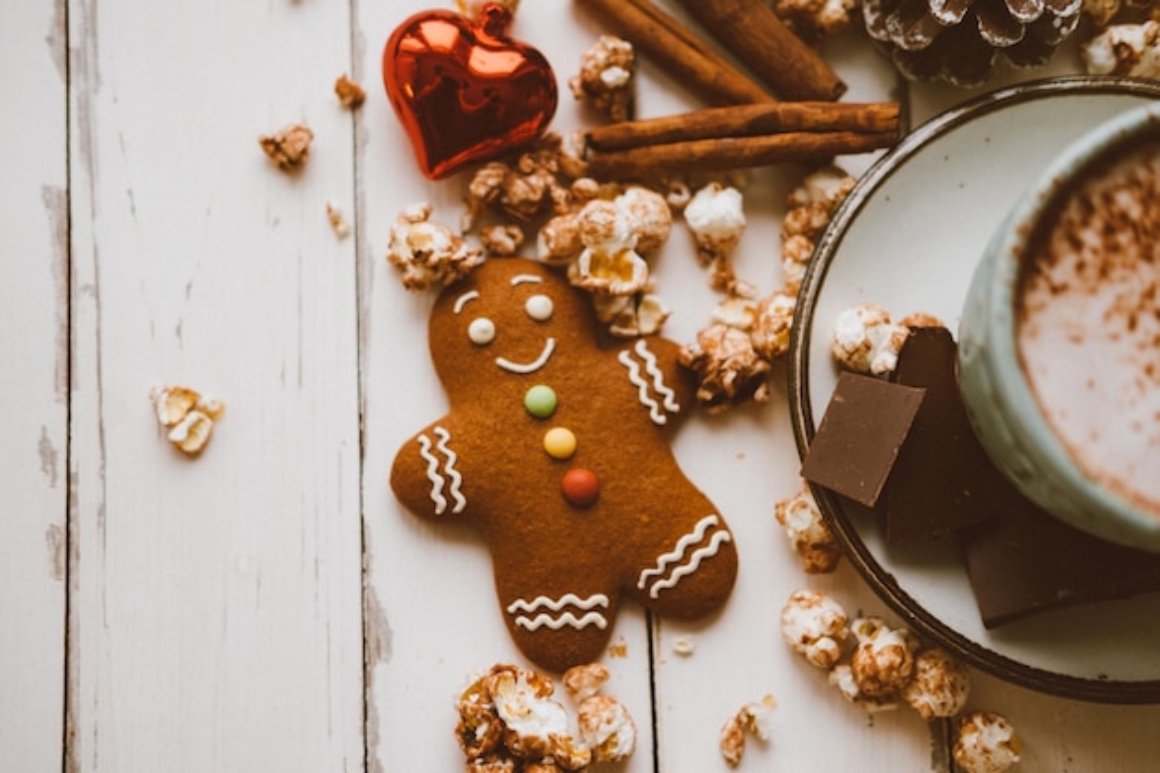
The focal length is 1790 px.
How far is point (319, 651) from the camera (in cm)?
46.6
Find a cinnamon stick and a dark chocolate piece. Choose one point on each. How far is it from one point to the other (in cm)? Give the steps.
Cinnamon stick: at (745, 121), depth ~ 46.1 cm
Dark chocolate piece: at (938, 449), depth ~ 42.0 cm
Offset in the image plane ~ 9.3 cm
Depth offset = 46.1 - 42.0 = 4.1 cm
Total distance = sqrt(offset in the image plane**2 + depth offset**2) = sqrt(9.3**2 + 4.1**2) = 10.2 cm
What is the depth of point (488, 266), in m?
0.463
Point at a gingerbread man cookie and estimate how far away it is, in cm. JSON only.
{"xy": [562, 462], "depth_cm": 45.8}
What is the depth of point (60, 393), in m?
0.473
